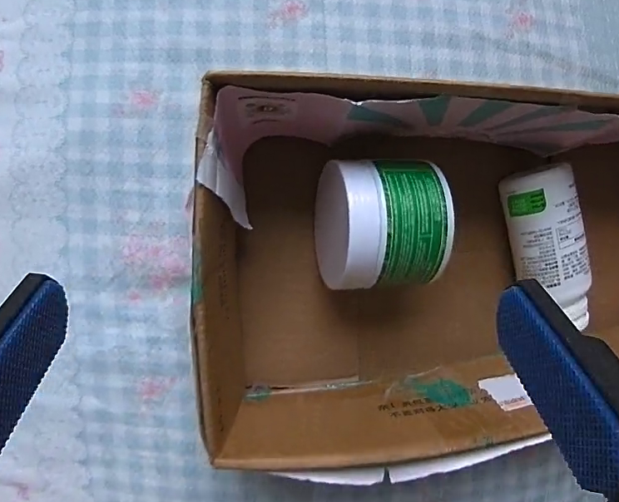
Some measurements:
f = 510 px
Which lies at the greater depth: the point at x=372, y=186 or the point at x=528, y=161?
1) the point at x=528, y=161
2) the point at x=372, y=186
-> 1
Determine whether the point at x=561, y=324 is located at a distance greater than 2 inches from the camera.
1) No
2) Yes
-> 2
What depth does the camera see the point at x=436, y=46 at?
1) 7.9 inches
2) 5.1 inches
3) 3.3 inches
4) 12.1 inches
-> 4
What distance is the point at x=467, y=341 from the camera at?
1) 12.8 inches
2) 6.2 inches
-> 1
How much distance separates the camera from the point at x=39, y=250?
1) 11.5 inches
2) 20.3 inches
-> 1
